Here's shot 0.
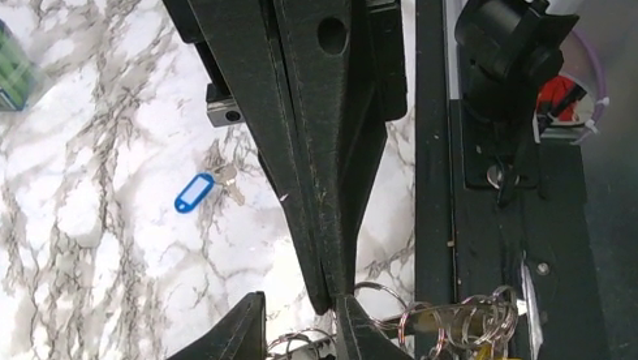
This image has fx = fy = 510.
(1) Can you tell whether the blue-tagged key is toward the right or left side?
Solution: Left.
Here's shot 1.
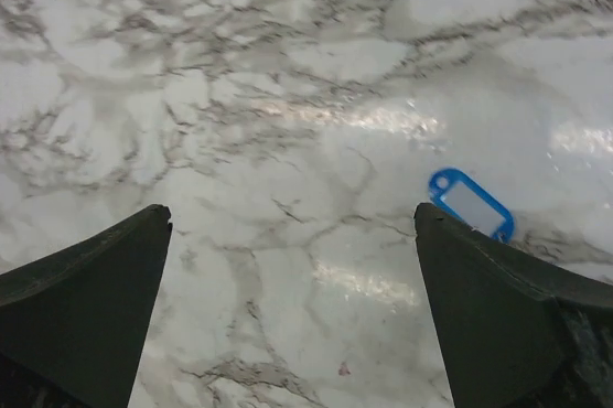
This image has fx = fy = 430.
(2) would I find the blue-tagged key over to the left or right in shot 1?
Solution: Right.
